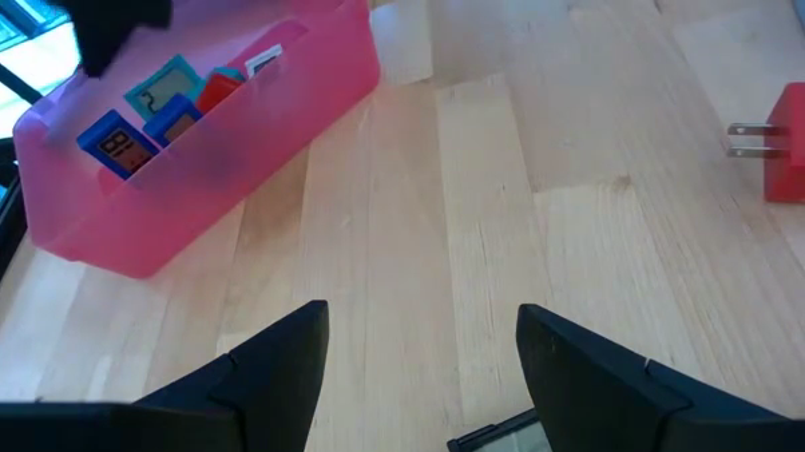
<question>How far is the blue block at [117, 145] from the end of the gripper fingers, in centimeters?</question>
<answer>29.9 cm</answer>
